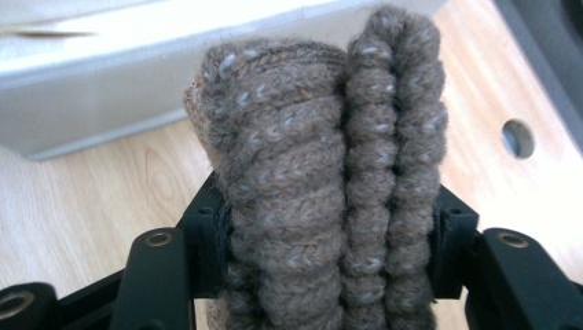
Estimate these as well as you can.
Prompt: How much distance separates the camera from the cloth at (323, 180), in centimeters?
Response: Estimated at 6.8 cm.

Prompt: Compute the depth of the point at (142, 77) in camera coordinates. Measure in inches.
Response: Close to 7.2 in.

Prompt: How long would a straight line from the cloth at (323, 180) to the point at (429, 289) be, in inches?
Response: Around 1.5 in.

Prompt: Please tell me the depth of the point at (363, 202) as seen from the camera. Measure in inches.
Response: 2.7 in.

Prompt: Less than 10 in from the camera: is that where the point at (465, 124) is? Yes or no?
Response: No.

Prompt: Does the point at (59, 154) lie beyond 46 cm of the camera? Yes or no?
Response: No.

